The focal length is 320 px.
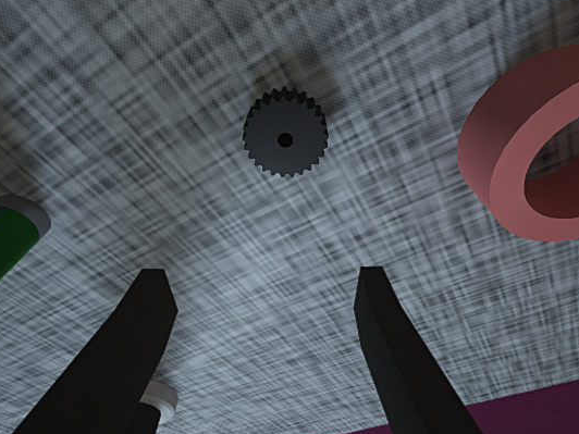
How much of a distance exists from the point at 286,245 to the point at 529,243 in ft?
0.703

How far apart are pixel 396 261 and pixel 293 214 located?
0.358 ft

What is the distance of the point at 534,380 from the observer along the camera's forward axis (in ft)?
1.385

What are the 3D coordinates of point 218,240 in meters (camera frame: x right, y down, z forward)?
(-0.062, 0.020, 0.283)

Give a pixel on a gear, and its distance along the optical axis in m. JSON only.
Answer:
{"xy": [290, 121], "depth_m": 0.193}

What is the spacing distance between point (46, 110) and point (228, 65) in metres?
0.127

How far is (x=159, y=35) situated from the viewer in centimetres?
18.5

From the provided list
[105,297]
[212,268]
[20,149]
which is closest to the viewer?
[20,149]

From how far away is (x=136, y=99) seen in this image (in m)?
0.209

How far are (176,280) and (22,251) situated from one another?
11.8 centimetres

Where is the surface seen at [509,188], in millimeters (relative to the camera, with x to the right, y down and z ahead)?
(133, -17, 189)

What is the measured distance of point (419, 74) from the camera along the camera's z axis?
195 millimetres

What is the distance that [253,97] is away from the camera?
0.206 meters

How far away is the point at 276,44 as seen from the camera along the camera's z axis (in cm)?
18.7

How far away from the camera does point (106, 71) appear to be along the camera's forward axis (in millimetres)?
199

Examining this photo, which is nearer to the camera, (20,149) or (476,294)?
(20,149)

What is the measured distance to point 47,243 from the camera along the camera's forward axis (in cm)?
28.7
